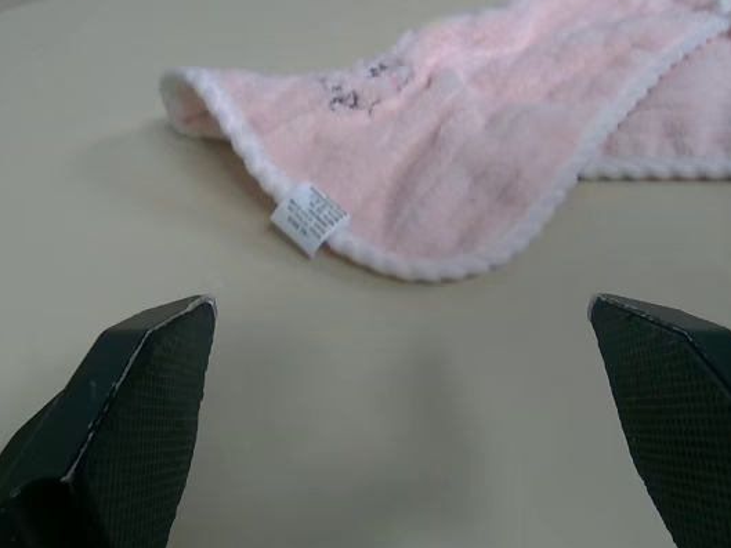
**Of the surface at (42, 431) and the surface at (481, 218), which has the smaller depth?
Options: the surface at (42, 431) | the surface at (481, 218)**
the surface at (42, 431)

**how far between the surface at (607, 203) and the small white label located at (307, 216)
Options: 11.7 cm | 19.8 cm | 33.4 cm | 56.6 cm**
11.7 cm

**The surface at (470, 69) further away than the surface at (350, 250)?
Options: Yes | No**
Yes

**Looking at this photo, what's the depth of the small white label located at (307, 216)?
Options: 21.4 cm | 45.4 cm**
21.4 cm

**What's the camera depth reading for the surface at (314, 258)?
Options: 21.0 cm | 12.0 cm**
21.0 cm

